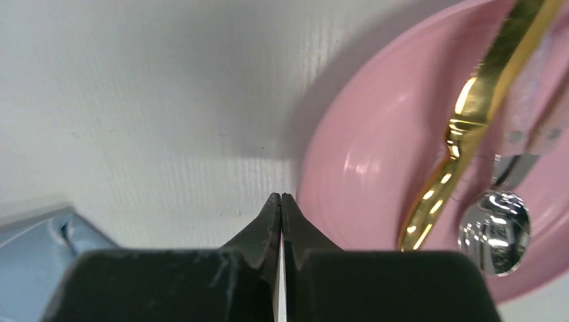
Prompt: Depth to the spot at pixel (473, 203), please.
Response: 17.4 centimetres or so.

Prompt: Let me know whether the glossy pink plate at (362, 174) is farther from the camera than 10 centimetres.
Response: yes

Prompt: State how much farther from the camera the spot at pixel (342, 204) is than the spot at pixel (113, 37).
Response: Estimated 4.2 centimetres.

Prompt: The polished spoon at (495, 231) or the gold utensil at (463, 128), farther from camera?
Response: the polished spoon

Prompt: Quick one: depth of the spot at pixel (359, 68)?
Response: Approximately 14.9 centimetres.

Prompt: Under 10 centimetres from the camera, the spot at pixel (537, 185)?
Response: no

